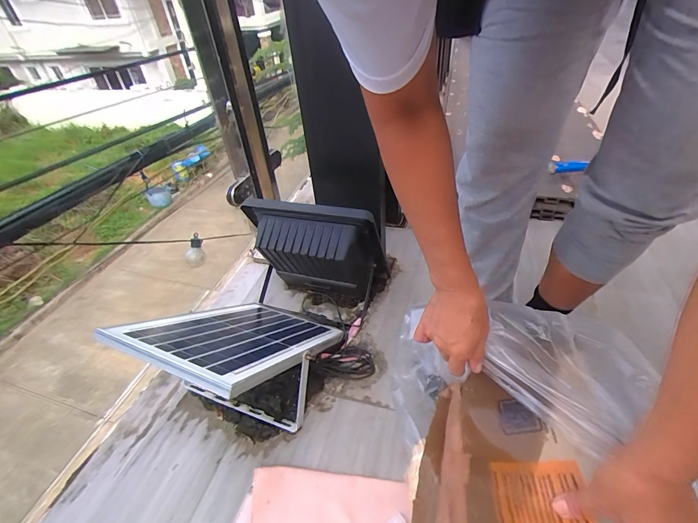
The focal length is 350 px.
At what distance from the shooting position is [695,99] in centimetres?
32.6

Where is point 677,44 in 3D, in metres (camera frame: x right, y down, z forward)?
(0.308, -0.203, 0.332)

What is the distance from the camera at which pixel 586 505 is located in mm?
317

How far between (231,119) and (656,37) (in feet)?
2.04

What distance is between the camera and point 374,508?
489 millimetres

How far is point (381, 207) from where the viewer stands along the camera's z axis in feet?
2.47

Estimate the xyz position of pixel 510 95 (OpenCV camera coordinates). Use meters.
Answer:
(0.179, -0.184, 0.393)

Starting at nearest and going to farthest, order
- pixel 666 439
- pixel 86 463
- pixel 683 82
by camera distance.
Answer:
1. pixel 666 439
2. pixel 683 82
3. pixel 86 463

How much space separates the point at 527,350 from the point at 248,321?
18.93 inches

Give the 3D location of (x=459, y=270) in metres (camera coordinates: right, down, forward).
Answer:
(0.118, 0.009, 0.379)

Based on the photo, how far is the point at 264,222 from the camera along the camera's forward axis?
2.350ft

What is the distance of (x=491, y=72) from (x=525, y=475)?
0.43m

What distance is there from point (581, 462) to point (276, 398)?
1.493 ft

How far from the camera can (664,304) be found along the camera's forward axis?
0.70 m

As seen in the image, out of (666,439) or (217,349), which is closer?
(666,439)

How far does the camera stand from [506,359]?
1.337 ft

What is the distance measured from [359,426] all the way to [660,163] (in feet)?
1.71

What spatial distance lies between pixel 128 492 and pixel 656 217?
31.48 inches

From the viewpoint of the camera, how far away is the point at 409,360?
0.56m

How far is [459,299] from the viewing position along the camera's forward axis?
385 mm

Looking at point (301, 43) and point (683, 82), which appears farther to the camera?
point (301, 43)

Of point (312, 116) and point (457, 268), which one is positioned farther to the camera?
point (312, 116)

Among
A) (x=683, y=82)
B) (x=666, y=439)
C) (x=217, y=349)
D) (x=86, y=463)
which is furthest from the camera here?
(x=86, y=463)
